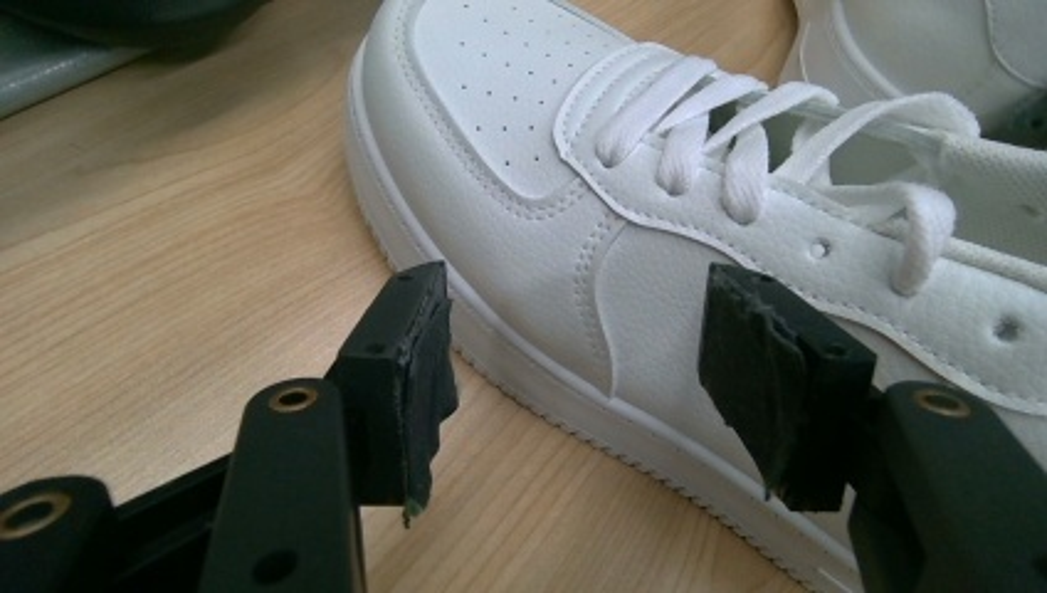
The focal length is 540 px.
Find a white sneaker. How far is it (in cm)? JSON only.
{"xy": [544, 174], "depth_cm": 13.1}
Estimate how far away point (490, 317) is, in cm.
14.4
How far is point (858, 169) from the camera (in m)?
0.126
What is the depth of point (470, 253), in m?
0.139
